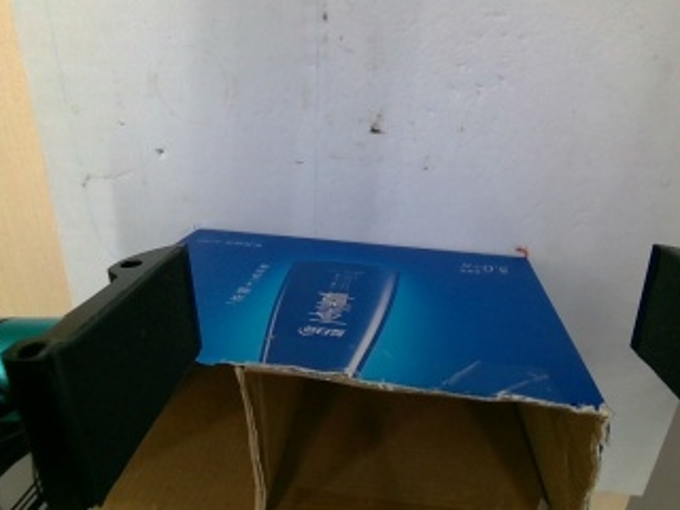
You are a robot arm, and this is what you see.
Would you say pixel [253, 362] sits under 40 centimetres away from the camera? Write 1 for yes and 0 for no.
1
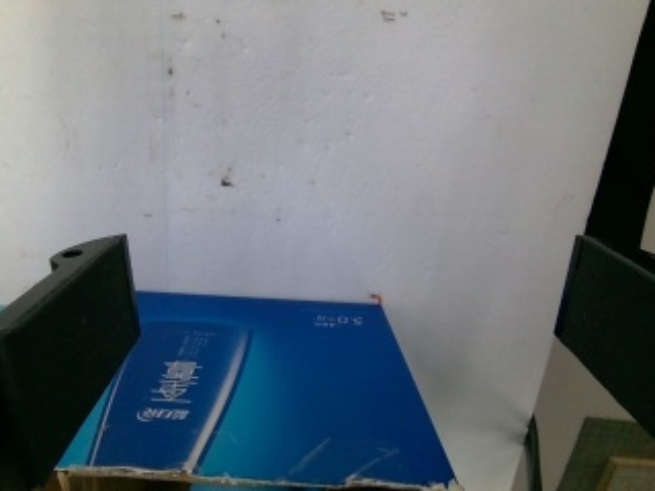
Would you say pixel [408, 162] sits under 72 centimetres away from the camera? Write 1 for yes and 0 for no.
1
